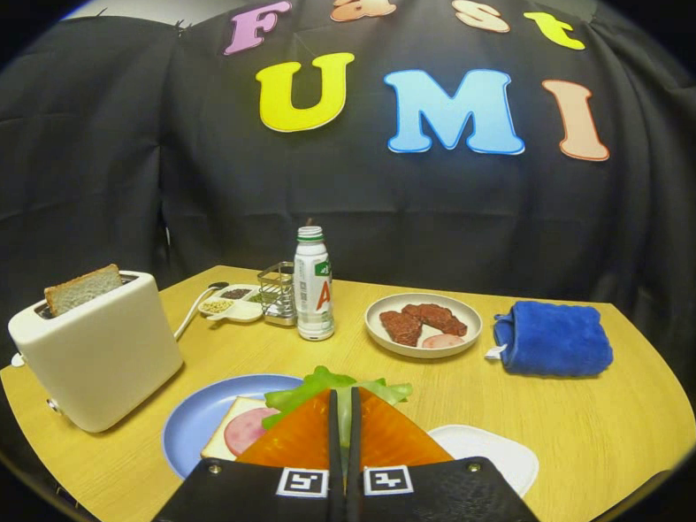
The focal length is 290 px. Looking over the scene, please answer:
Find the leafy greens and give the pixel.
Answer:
(328, 385)

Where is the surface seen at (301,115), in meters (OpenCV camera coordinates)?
(-0.134, -0.492, 0.743)

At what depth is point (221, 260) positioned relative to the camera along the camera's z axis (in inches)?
36.65

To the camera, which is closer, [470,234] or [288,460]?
[288,460]

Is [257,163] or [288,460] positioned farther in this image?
[257,163]

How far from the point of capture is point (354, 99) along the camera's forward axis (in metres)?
0.70

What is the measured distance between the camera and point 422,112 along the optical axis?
2.157 feet

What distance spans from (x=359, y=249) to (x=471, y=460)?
2.434 ft

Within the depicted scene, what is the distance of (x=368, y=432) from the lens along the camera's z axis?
0.09 meters

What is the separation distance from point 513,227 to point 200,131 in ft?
3.38

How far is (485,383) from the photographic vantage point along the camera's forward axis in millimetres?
340

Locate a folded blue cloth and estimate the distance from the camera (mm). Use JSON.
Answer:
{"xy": [551, 339], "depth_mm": 331}

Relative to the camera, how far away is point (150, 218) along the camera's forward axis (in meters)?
0.91

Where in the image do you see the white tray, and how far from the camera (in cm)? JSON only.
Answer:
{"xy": [498, 457], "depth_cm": 19.7}

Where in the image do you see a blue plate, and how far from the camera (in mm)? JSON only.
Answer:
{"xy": [193, 422], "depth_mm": 242}

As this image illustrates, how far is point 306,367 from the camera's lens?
40.0 centimetres

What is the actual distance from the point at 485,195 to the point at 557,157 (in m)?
0.26

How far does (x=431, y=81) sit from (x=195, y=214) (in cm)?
89.3

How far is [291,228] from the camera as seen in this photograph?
0.83 m

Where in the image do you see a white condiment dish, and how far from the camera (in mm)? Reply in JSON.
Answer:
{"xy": [238, 308], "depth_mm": 562}

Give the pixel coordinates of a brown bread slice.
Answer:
[83,288]

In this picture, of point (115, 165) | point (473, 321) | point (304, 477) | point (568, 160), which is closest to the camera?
point (304, 477)

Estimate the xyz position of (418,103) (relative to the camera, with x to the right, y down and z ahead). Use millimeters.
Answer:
(189, -486, 653)
